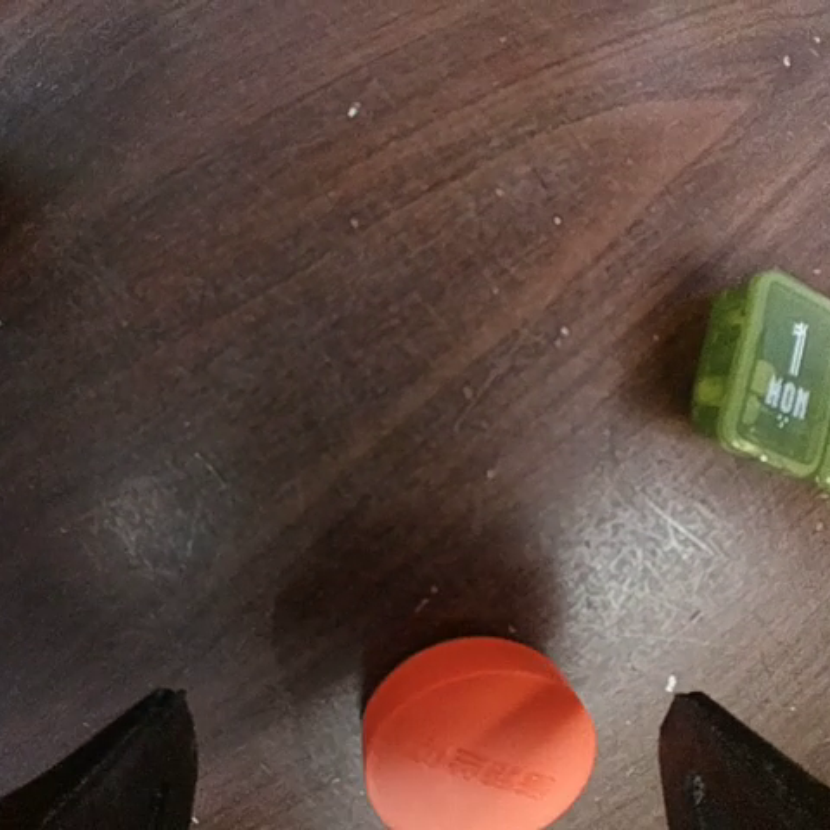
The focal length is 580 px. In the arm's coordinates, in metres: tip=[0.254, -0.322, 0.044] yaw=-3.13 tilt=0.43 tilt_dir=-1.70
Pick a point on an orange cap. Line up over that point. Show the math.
Orange cap: at (479, 735)
Where the gripper would land: (427, 716)
Gap right in the image ≈ 0.010 m
Gap up in the image ≈ -0.004 m
Image right, in the arm's axes = (cos(yaw), sin(yaw)) = (cos(-3.13), sin(-3.13)) = (-1.000, -0.012)
Image up, in the arm's axes = (-sin(yaw), cos(yaw)) = (0.012, -1.000)
Move = gap right * image right + gap up * image up = 0.010 * (-1.000, -0.012) + (-0.004) * (0.012, -1.000) = (-0.010, 0.004) m
New position = tip + move = (0.254, -0.322) + (-0.010, 0.004) = (0.244, -0.318) m
Length of the move = sqrt((-0.010)^2 + 0.004^2) = 0.011 m
Lined up to begin with (within 0.02 m)? 0.011 < 0.02, so yes
